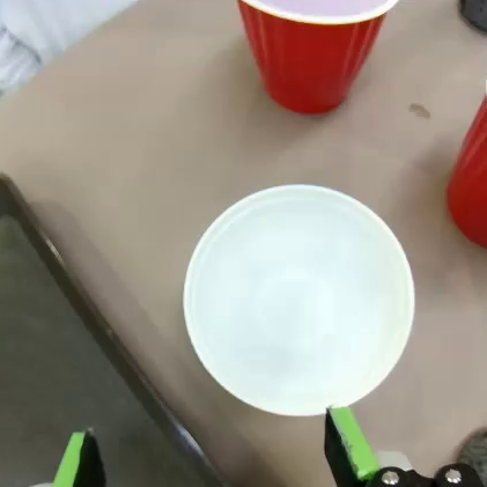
Grasp planning: width of the bowl at [299, 296]?
=> 4.4 inches
Camera-to-bowl at [299, 296] range?
=> 8.6 inches
